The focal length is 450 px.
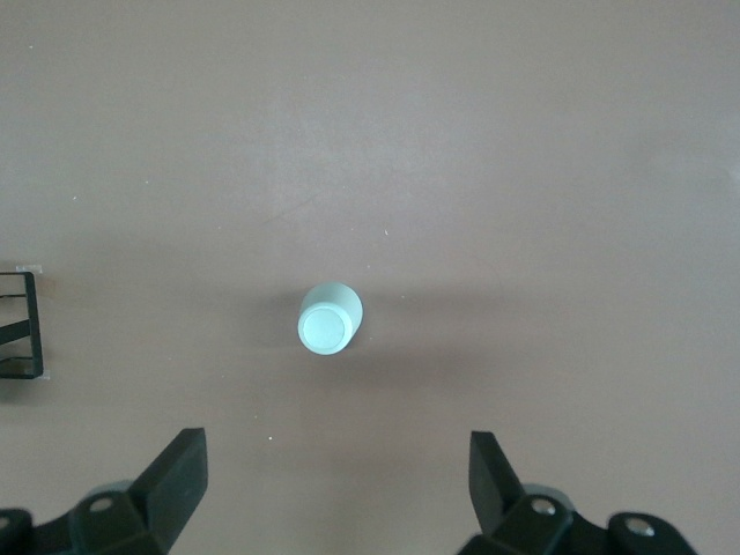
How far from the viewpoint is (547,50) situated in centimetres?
50.2

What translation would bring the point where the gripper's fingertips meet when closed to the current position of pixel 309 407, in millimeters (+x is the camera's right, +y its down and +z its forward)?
(-69, 101, 396)

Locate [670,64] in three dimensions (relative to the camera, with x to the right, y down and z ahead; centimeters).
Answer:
(33.9, -24.5, 50.5)

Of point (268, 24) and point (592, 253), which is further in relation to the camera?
point (592, 253)

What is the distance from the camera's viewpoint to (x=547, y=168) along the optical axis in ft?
1.708

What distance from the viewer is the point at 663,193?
1.723 feet

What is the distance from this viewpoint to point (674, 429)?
566 mm

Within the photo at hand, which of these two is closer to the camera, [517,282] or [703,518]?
[517,282]

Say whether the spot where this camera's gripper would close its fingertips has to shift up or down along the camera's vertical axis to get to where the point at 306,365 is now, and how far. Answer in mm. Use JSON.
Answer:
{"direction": "down", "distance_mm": 47}

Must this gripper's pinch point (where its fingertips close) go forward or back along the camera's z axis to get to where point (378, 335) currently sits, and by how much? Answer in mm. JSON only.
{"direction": "forward", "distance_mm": 384}

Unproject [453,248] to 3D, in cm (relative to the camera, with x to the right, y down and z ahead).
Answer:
(9.6, -3.7, 53.3)

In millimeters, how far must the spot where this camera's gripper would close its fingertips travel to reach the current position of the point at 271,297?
395

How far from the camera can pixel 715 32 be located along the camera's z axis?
0.501 metres

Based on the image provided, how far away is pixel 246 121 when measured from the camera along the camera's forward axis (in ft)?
1.680

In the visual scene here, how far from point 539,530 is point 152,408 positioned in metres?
0.569

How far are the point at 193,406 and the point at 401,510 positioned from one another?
11.77 inches

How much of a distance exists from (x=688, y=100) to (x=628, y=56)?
8.7cm

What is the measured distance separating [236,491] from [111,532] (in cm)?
53.7

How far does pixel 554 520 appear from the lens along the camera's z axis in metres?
0.099

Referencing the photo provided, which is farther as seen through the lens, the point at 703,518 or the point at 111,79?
the point at 703,518

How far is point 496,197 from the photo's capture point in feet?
1.723

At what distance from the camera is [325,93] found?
0.508 metres

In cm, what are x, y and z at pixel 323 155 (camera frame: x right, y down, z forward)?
(-5.8, -14.3, 51.8)

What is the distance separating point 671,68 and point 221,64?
512 mm

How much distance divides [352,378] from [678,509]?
0.462m
